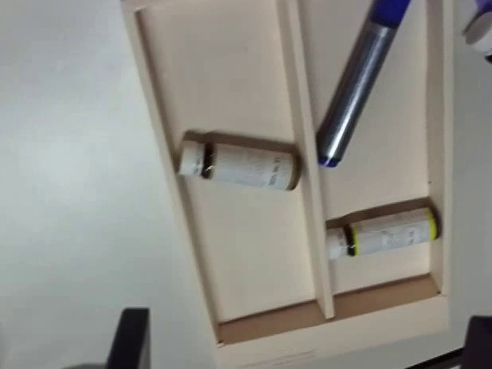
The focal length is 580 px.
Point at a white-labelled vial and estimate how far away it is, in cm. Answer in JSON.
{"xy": [392, 231], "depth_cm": 40.9}
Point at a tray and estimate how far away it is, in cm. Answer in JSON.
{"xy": [337, 331], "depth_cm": 45.2}
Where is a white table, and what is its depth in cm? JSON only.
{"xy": [21, 135], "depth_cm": 38.1}
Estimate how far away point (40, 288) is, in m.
0.446
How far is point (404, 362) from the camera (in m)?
0.507
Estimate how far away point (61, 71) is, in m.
0.361
